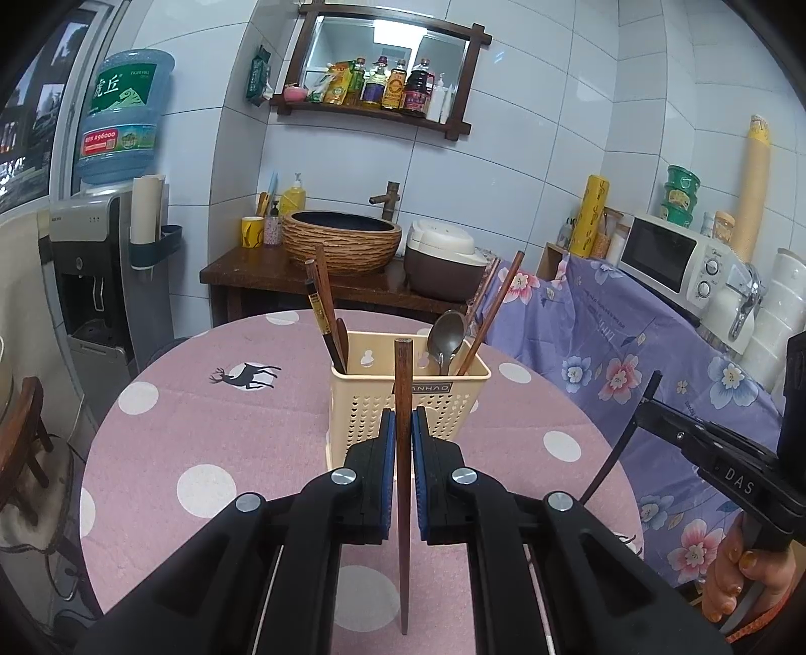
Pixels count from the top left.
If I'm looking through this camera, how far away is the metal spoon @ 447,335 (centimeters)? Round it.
That's 30 cm.

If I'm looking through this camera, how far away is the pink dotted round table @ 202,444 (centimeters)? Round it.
That's 30 cm.

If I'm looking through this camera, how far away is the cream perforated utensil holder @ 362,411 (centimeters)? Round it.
That's 26 cm.

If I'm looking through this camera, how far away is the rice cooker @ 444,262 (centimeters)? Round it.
That's 78 cm.

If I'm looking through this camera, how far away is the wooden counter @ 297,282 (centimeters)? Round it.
That's 79 cm.

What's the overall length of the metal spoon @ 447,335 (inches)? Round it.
I'd put the metal spoon @ 447,335 at 2 in.

